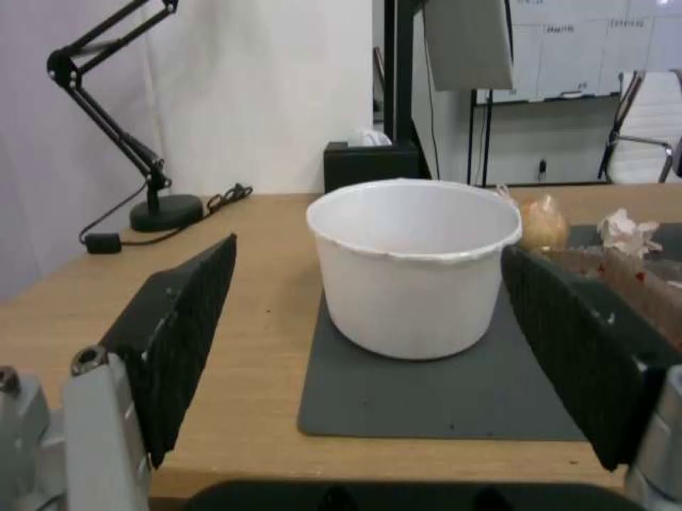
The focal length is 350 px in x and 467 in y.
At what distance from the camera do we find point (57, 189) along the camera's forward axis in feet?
2.855

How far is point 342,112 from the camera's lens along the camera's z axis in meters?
0.801

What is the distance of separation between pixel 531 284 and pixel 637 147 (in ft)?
8.623

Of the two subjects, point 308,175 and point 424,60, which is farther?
point 424,60

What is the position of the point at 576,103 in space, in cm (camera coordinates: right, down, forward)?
(192.4, -93.7, 277.2)

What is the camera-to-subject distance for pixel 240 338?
38.1 cm

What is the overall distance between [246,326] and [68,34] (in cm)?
77.5

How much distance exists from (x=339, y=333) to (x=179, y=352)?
289 mm

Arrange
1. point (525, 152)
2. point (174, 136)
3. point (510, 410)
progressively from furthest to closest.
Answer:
point (525, 152) → point (174, 136) → point (510, 410)

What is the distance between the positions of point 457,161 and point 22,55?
278.4cm

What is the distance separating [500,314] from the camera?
0.390 m

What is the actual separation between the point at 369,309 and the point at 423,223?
0.187m

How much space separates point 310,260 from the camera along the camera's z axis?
0.534 m

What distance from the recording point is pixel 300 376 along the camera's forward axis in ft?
1.076

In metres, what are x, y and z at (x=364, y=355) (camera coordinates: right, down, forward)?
(0.024, 0.074, 0.343)

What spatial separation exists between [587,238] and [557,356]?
1.845 feet

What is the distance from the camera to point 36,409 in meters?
0.074

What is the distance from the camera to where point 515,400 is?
289mm

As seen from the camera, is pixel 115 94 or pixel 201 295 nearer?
pixel 201 295

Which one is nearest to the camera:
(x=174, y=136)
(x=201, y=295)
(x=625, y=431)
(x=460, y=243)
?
(x=625, y=431)

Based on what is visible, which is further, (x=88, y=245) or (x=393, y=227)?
(x=88, y=245)

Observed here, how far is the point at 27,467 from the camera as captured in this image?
7.1 centimetres

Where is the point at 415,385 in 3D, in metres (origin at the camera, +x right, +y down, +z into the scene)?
(0.067, 0.087, 0.307)
